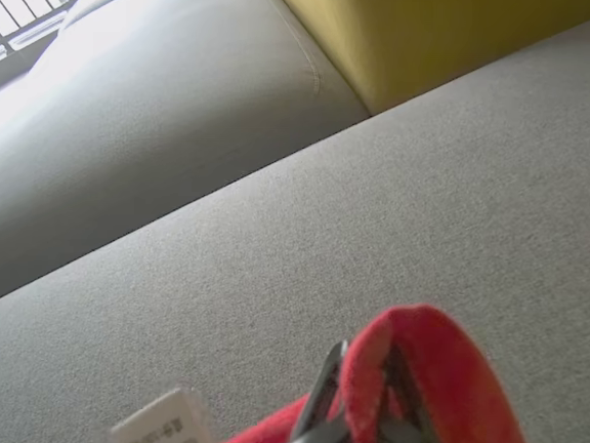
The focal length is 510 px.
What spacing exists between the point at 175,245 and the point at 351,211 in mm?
115

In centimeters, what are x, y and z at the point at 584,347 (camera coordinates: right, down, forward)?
(9.2, 4.0, 15.0)

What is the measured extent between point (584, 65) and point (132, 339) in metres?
0.286

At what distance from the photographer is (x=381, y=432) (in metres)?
0.074

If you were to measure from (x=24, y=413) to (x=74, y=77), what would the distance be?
2.292 ft

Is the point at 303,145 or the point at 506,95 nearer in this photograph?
the point at 506,95

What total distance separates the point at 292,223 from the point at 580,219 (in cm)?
14.0

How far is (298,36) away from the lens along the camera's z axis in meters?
0.658

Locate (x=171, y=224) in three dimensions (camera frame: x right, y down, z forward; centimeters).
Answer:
(-7.9, 0.3, 34.5)

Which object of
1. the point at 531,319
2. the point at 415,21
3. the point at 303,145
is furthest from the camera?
the point at 303,145

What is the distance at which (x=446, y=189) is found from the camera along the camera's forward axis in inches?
9.39

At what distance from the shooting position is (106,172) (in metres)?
0.529

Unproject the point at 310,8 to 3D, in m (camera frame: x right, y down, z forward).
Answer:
(0.021, -0.249, 0.627)

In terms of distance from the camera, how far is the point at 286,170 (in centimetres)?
34.0

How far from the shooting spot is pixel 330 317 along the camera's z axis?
20.5 cm

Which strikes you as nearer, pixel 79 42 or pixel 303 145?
pixel 303 145

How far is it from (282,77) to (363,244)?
347mm

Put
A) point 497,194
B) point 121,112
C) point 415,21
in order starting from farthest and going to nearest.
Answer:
1. point 121,112
2. point 415,21
3. point 497,194

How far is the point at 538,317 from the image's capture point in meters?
0.165

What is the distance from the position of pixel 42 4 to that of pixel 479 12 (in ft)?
11.314

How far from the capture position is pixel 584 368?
0.145 meters

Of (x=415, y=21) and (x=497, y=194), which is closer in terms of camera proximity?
(x=497, y=194)

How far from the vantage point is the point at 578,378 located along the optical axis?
144mm
